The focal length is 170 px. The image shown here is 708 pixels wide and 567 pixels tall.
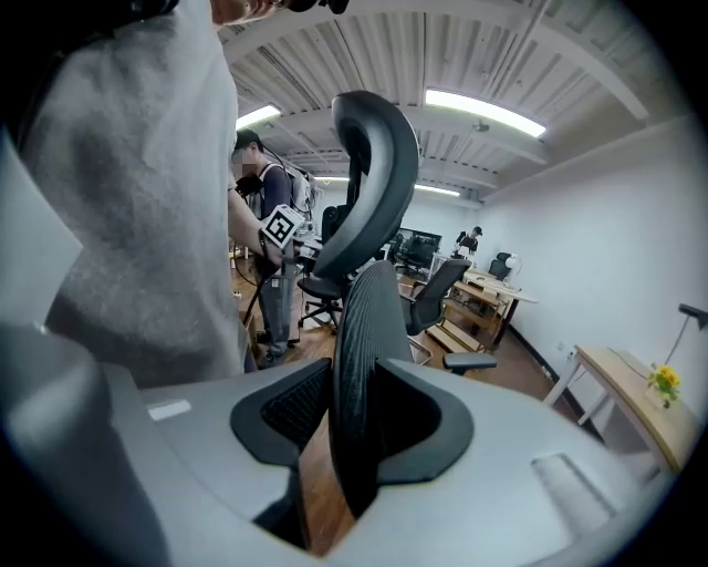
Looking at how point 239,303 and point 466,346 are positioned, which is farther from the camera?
point 239,303

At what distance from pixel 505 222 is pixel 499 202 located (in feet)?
2.123

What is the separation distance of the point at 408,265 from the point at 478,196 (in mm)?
2954

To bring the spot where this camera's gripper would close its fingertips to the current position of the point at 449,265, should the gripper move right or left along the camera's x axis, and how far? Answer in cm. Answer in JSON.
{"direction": "right", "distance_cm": 60.4}

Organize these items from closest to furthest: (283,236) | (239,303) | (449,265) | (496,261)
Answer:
(283,236)
(449,265)
(239,303)
(496,261)

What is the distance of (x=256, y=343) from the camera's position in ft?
4.466

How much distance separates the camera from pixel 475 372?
4.096 ft

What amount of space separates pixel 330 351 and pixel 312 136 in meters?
4.044

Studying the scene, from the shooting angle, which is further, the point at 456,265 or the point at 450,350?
the point at 450,350

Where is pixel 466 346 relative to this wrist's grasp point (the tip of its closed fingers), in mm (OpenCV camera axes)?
(1092, 597, 1264)

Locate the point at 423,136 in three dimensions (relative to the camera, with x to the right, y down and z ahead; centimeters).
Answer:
(124.0, -255.3, 232.8)

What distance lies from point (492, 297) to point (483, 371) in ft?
2.424

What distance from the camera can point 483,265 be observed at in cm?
337.6

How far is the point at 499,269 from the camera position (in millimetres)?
2580

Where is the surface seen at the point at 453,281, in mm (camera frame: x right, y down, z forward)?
(783, 23, 1207)

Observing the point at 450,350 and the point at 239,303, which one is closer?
the point at 450,350

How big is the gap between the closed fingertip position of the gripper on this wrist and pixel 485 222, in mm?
5140

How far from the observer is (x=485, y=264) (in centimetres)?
334.5

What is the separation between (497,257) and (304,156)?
16.279 ft

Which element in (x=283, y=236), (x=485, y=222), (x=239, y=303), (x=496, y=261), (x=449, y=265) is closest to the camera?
(x=283, y=236)

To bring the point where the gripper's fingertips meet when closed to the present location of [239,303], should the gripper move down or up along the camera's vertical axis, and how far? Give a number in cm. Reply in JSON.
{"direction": "down", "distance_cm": 30.1}

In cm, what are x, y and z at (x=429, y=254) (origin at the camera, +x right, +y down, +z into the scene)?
(222.3, -72.7, 461.8)

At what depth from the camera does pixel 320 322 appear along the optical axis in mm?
1857

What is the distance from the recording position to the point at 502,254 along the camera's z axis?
256.0cm

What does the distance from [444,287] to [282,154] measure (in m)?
5.013

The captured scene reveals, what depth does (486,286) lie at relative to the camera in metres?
1.419

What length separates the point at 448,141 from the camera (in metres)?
2.235
